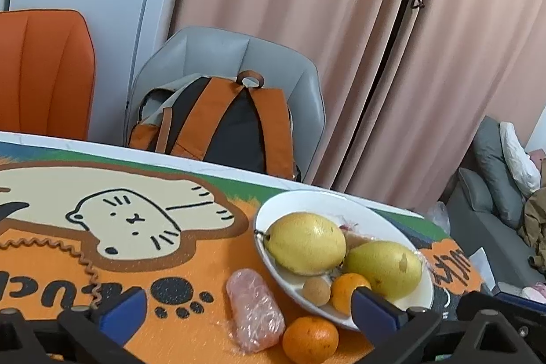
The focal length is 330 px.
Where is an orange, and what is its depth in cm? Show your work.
Location: (342, 283)
Edges: (335, 308), (359, 274)
Size in the image = √((359 - 335)² + (308 - 274)²) = 42 px
Real size ≈ 3.7 cm
Distance from the camera = focal length × real size / size in the image = 330 × 3.7 / 42 = 29.1 cm
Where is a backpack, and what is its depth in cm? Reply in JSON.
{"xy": [218, 120], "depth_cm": 66.6}
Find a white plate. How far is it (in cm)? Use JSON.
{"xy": [342, 211], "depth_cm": 39.7}
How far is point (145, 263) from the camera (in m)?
0.285
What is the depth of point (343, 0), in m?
1.195
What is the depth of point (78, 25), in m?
0.723
